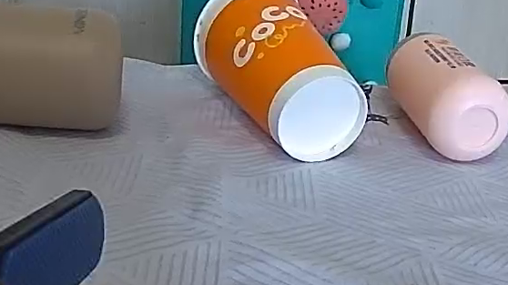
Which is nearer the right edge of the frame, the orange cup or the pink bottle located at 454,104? the pink bottle
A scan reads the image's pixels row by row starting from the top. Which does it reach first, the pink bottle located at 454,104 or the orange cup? the orange cup
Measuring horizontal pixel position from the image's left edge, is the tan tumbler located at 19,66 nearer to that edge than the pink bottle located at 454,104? yes
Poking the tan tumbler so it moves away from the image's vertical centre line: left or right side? right
